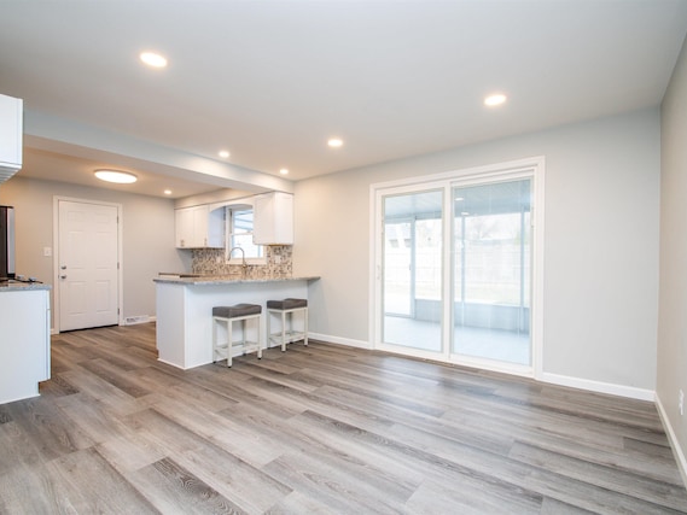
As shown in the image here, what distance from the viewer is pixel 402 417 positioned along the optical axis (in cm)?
262

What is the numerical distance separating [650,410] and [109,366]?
511 cm

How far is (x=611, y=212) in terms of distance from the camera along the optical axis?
3.05 meters

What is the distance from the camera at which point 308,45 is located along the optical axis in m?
2.10

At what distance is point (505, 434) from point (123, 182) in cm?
575

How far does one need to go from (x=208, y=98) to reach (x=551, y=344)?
3.73m

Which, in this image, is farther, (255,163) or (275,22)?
(255,163)

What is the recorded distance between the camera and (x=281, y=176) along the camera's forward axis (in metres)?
5.26

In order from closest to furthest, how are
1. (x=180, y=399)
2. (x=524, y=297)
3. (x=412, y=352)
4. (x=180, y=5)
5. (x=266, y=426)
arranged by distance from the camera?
1. (x=180, y=5)
2. (x=266, y=426)
3. (x=180, y=399)
4. (x=524, y=297)
5. (x=412, y=352)

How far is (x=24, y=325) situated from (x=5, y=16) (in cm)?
236

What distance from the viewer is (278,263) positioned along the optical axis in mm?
5705

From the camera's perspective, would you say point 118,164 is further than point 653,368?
Yes

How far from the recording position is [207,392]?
10.3 ft

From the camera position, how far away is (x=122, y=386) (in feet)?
10.8

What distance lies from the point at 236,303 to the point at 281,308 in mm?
577

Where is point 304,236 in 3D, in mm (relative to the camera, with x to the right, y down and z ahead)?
(-581, -310, 5348)

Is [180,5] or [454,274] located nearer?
[180,5]

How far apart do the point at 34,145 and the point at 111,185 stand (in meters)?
2.93

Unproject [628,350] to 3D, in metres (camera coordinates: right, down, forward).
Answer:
(2.43, 0.79, 2.97)

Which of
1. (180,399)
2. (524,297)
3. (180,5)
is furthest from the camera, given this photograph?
(524,297)

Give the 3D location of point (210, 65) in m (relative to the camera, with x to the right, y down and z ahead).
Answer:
(-0.87, -1.26, 2.33)

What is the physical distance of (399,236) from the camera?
448cm

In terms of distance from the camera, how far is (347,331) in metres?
4.86
